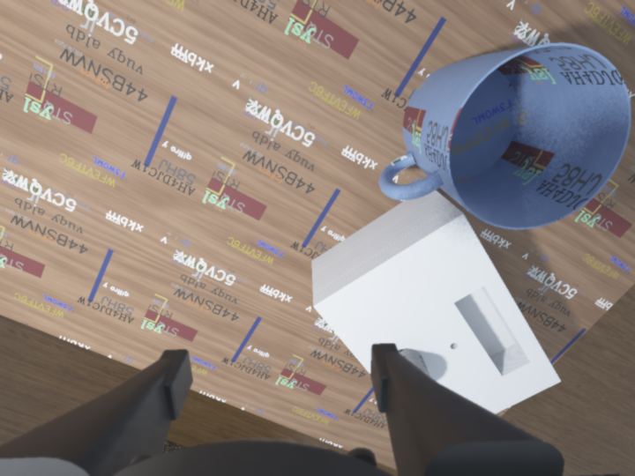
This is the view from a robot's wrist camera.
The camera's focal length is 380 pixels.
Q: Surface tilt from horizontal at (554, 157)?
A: 89°
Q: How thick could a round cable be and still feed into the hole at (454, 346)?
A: 0.6 cm
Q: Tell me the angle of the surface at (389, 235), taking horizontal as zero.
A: 90°
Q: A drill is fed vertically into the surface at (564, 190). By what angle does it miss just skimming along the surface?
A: 0°
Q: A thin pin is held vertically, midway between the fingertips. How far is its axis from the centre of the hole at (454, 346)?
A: 16.9 cm
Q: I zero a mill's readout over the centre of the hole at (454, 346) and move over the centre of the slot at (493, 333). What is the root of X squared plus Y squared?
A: 3.2 cm
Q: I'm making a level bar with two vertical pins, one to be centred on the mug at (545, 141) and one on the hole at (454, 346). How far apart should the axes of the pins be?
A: 16.2 cm
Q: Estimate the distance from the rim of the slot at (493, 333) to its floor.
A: 2.4 cm
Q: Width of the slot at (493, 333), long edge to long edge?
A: 2.5 cm
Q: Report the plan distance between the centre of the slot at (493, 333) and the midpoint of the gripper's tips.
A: 18.5 cm
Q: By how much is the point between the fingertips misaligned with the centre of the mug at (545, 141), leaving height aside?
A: 14.2 cm
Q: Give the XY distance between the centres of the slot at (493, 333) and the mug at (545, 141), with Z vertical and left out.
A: 15.2 cm
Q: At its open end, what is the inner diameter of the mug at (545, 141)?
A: 9.6 cm
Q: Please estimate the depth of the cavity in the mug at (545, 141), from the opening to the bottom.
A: 10.7 cm
